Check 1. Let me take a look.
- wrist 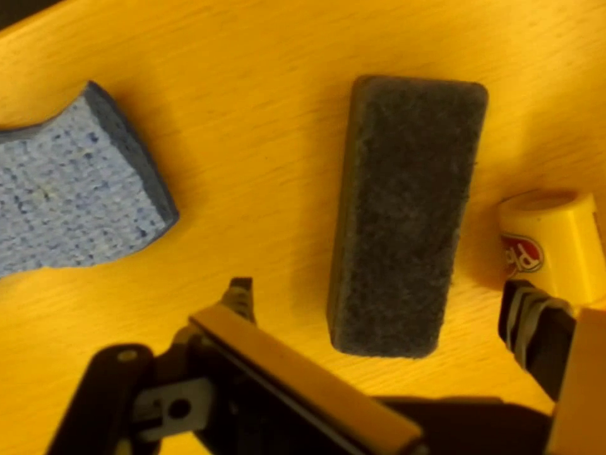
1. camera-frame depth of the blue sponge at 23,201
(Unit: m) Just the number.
0.191
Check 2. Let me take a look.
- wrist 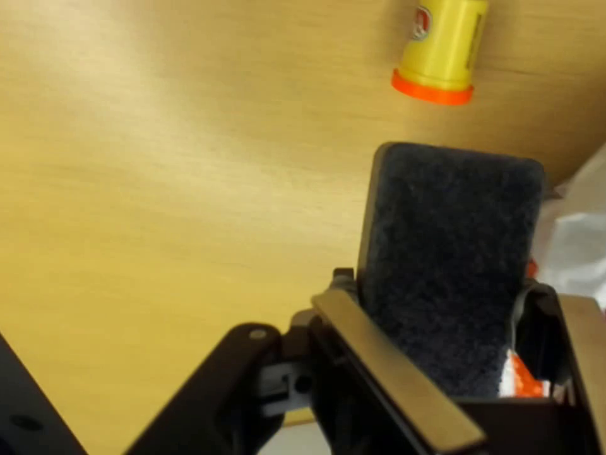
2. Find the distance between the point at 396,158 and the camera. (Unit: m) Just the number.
0.135
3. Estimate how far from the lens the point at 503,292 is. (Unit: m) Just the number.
0.141
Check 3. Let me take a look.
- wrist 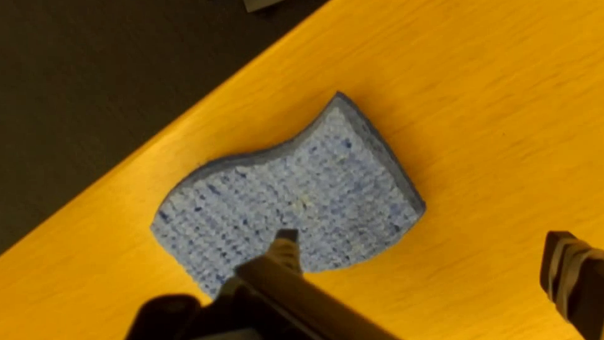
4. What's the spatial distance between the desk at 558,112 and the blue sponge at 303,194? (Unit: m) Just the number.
0.117
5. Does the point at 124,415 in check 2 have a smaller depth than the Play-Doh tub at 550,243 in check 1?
nope
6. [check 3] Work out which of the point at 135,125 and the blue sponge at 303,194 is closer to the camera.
blue sponge at 303,194
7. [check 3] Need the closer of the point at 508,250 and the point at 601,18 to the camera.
point at 601,18
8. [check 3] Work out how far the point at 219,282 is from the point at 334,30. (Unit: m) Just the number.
0.130
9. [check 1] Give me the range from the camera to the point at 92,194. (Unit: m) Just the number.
0.190
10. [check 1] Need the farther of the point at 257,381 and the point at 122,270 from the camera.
point at 122,270
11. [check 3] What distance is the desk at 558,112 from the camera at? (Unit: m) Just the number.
0.192
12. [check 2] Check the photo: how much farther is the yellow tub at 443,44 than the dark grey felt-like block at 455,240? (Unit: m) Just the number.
0.114
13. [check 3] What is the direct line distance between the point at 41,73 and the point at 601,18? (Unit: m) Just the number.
1.474
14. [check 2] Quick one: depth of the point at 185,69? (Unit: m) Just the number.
0.335
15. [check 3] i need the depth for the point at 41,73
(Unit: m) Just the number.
1.361
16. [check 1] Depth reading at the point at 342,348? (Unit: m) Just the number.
0.218
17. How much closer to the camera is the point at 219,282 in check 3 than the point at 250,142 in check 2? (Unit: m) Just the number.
0.140
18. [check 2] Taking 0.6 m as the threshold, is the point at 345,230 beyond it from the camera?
nope
